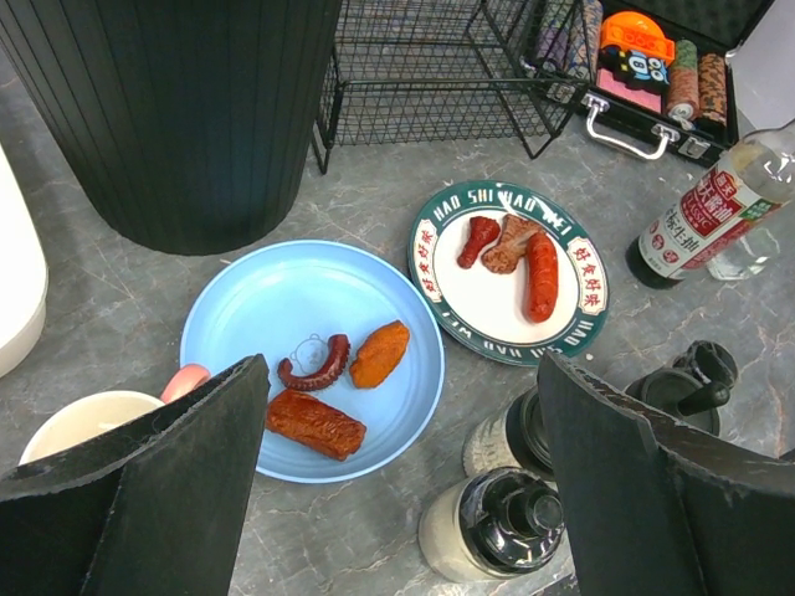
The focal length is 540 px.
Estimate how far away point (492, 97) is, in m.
0.645
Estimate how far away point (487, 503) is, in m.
0.302
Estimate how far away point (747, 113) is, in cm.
82.7
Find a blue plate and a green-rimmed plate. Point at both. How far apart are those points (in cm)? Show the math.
Blue plate: pixel (304, 291), depth ≈ 45.3 cm
Green-rimmed plate: pixel (473, 297), depth ≈ 49.5 cm
Difference in the image plane ≈ 14.7 cm
Depth difference = 49.5 − 45.3 = 4.2 cm
Straight-line distance = √(difference in the image plane² + depth difference²) = √(14.7² + 4.2²) = 15.3 cm
